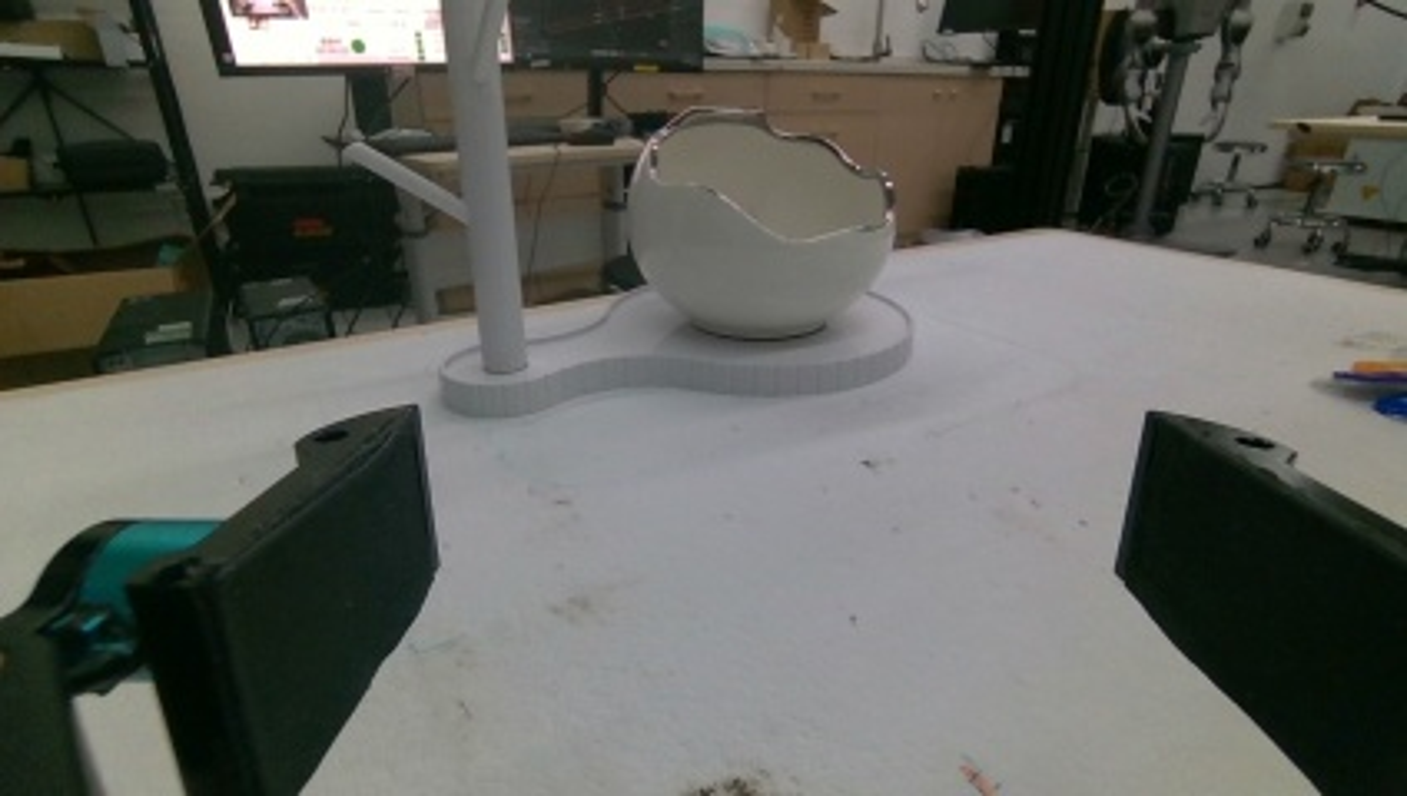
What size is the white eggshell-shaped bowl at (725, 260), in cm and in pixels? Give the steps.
Actual span: about 12.4 cm
Edges: (631, 179), (870, 279)
Span in the image = sqrt((870 - 631)^2 + (279 - 179)^2) = 259 px
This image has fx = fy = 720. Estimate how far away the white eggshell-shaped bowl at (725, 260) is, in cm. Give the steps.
Distance = focal length * actual span / span in the image = 720 * 12.4 / 259 = 34.5 cm
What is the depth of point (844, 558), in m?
0.223
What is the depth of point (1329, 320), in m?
0.448
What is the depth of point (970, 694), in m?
0.173
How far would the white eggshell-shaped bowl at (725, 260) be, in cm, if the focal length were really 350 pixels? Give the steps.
Distance = focal length * actual span / span in the image = 350 * 12.4 / 259 = 16.8 cm
